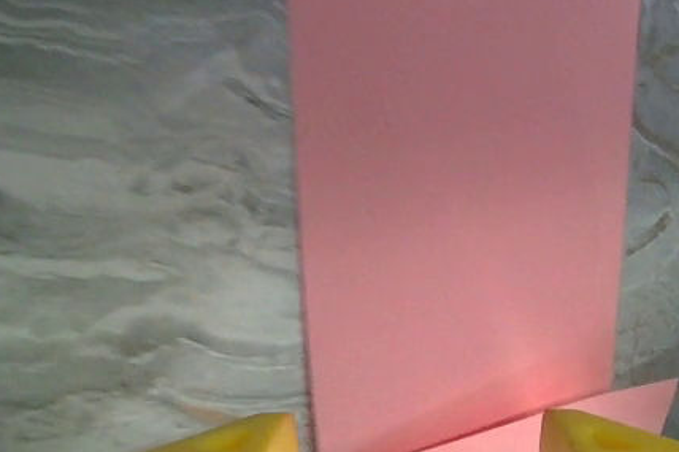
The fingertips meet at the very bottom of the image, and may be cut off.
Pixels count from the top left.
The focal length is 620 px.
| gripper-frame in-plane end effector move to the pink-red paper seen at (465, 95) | right by 1.1 centimetres, up by 3.6 centimetres |
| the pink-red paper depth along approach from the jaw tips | 6.5 centimetres |
